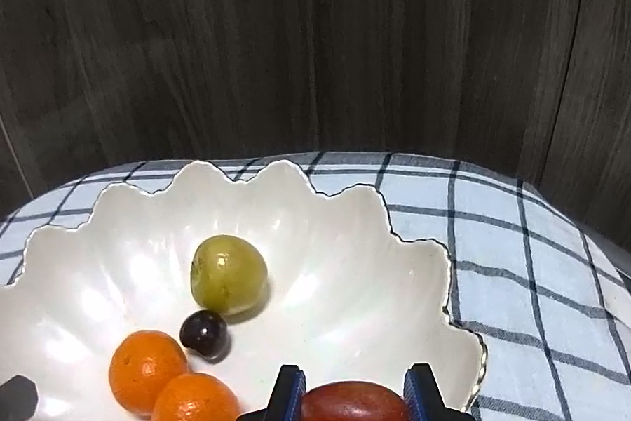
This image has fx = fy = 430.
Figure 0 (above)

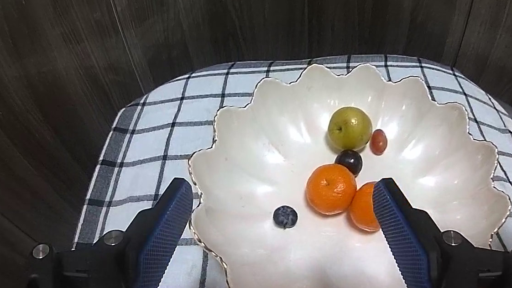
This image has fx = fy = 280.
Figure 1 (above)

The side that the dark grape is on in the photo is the right.
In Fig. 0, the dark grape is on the left.
